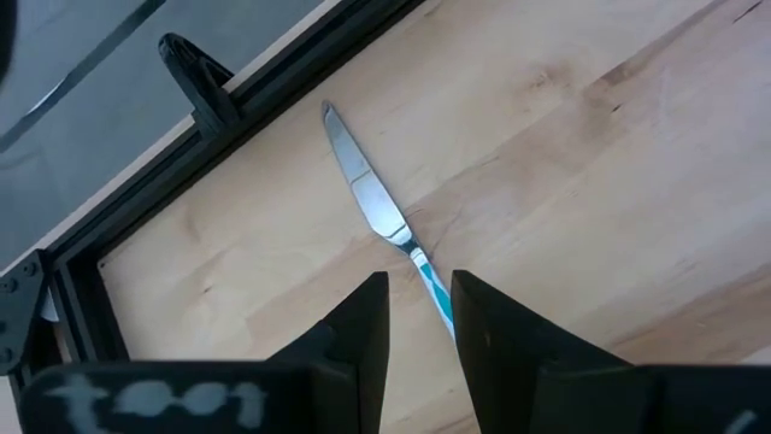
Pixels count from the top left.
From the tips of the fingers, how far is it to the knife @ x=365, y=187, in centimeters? 11 centimeters
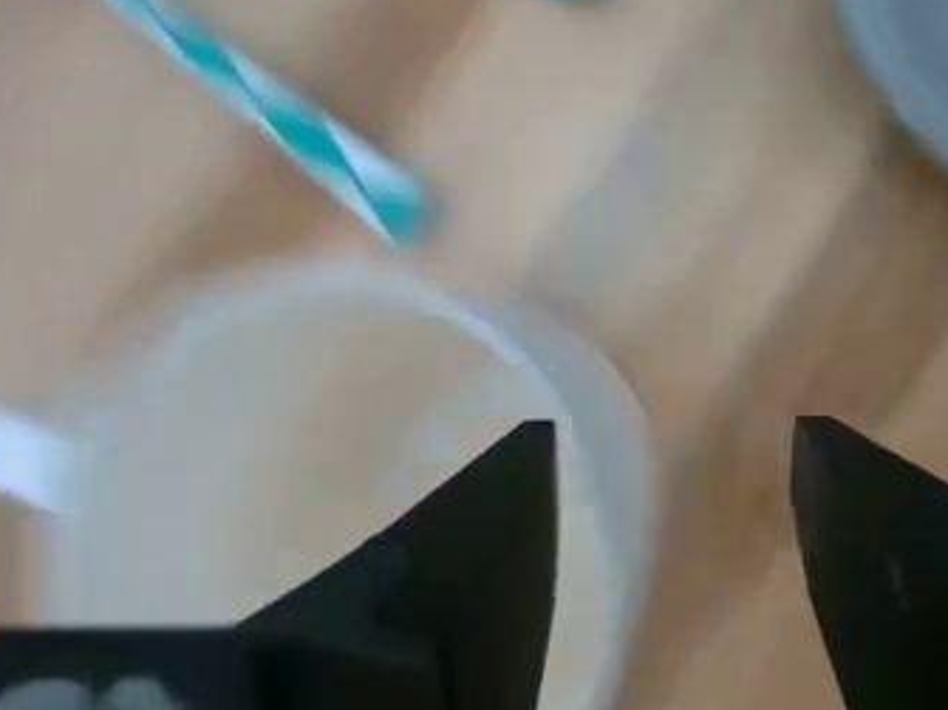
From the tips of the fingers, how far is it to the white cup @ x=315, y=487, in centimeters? 14 centimeters
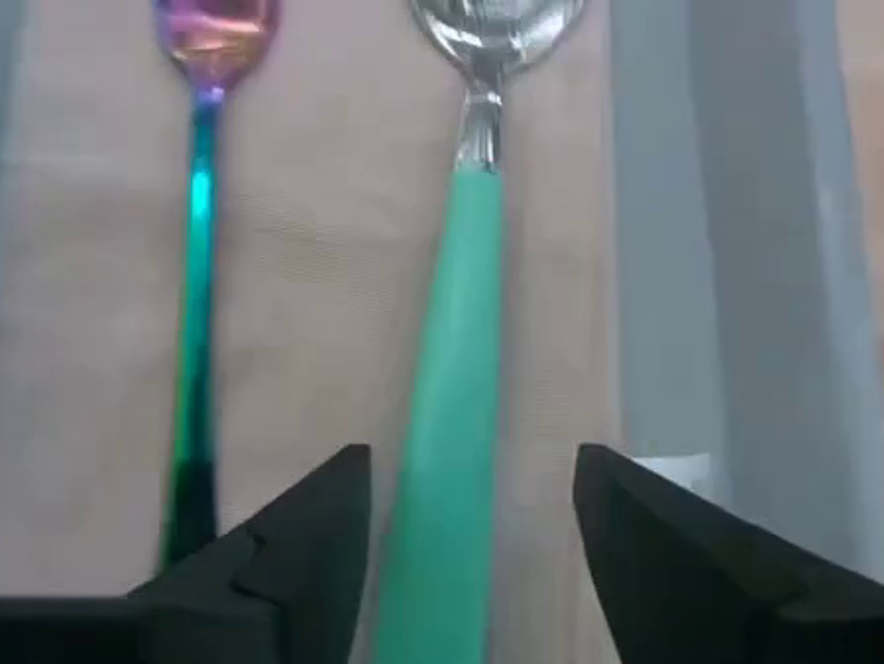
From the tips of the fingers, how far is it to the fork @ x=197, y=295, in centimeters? 6 centimeters
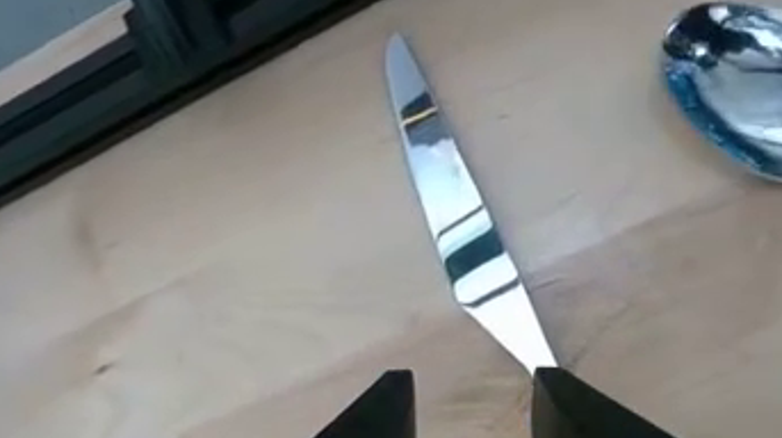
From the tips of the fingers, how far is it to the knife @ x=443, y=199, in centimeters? 11 centimeters
